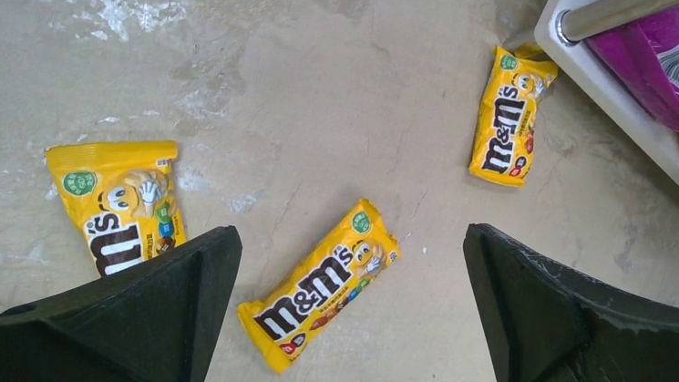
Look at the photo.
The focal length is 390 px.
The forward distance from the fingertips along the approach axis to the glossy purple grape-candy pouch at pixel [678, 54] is 18.5 cm.
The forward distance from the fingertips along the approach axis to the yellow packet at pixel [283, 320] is 1.9 cm.
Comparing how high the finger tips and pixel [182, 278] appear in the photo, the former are higher.
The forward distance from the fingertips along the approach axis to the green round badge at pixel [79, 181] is 6.0 cm.
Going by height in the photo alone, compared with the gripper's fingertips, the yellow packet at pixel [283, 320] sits lower.
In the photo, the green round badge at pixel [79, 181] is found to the left of the gripper.
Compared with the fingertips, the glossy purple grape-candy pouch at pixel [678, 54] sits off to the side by 24.4 cm right.
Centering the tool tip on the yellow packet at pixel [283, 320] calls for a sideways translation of 5.2 cm left.
